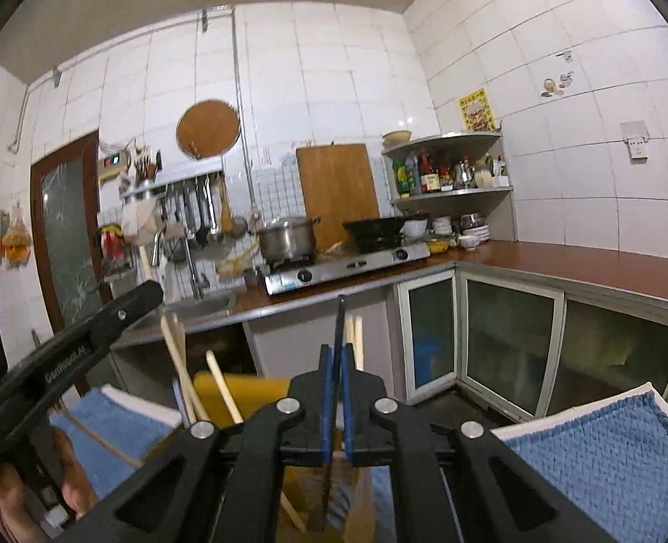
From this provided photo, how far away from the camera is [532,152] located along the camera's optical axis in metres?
1.10

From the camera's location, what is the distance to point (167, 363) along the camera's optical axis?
35.74 inches

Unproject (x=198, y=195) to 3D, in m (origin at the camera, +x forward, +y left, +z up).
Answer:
(1.265, 0.690, 0.392)

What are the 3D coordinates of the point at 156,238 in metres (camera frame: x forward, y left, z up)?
(1.030, 0.773, 0.149)

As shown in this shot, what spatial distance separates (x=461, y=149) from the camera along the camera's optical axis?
56.56 inches

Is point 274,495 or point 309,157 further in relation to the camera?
point 309,157

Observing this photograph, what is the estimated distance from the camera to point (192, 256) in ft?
4.15

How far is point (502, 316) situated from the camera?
0.96 metres

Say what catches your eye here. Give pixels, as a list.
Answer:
- brown countertop (583, 258)
- dark-handled utensil (339, 339)

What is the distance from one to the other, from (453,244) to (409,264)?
1.512ft

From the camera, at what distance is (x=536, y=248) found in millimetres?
1086

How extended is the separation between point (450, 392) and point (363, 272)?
82.8cm

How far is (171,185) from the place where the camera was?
1.21 m

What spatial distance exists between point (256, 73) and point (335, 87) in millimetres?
501

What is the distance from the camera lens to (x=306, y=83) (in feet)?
4.65

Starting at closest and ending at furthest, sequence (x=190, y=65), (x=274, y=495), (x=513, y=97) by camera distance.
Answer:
1. (x=274, y=495)
2. (x=513, y=97)
3. (x=190, y=65)

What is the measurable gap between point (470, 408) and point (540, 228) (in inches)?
39.91

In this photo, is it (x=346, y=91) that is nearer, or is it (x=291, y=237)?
(x=291, y=237)
